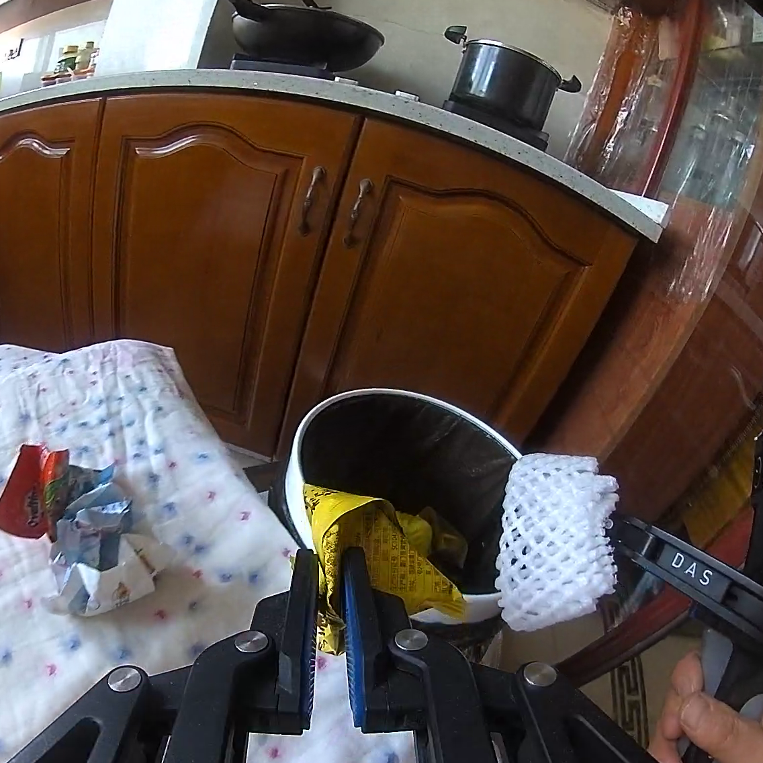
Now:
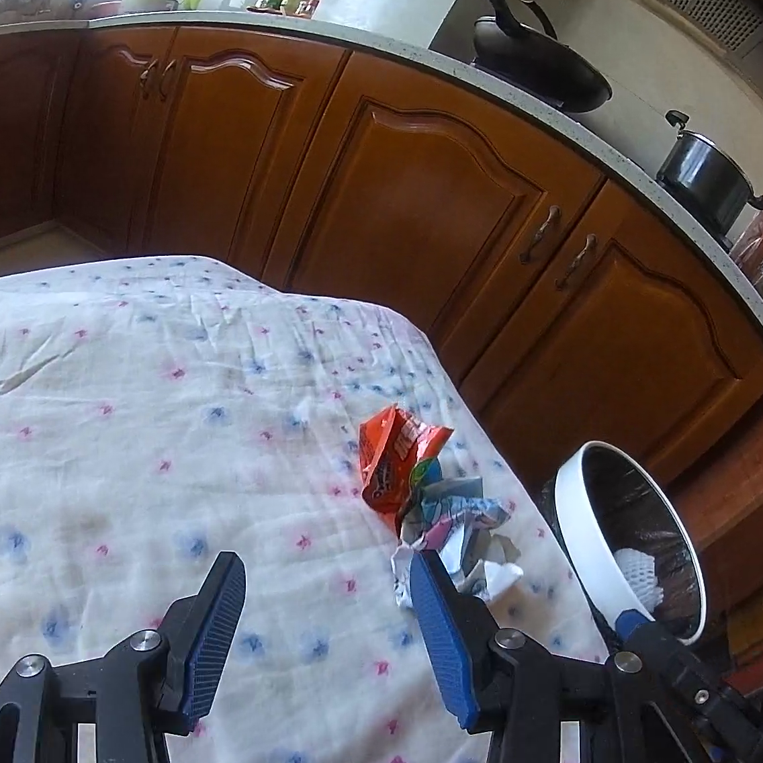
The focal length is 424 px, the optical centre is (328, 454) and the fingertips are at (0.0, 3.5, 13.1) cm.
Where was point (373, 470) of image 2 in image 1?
[27, 504]
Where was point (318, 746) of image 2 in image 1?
[9, 733]
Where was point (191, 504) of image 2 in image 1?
out of view
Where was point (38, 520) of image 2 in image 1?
out of view
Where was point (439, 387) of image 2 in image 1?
[149, 401]
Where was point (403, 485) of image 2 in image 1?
[44, 510]
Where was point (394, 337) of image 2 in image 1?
[116, 368]
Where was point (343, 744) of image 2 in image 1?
[25, 732]
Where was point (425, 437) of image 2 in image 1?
[50, 463]
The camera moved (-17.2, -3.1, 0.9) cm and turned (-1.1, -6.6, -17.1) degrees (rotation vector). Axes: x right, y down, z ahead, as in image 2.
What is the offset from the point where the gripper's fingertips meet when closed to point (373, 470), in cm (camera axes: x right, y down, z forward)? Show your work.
Match in image 1: (27, 504)
Lens distortion: too large to triangulate
Estimated depth ≈ 20.2 cm
Right of the camera = (x − centre x) × depth ÷ focal length = (373 − 328) × 20.2 ÷ 424 = 2.1 cm
Down from the camera = (y − centre y) × depth ÷ focal length = (470 − 454) × 20.2 ÷ 424 = 0.8 cm
From the fingertips = (right, down, depth) − fingertips = (2.1, 0.8, 20.2) − (0.0, 3.5, 13.1) = (2.1, -2.7, 7.1) cm
Between the fingers? no
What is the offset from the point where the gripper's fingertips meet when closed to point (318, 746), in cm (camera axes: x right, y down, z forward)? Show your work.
Match in image 1: (9, 733)
Lens distortion: too large to triangulate
Estimated depth ≈ 14.0 cm
Right of the camera ≈ -0.4 cm
Down from the camera ≈ 11.7 cm
From the fingertips = (right, down, depth) − fingertips = (-0.4, 11.7, 14.0) − (0.0, 3.5, 13.1) = (-0.4, 8.2, 0.9) cm
Between the fingers? no
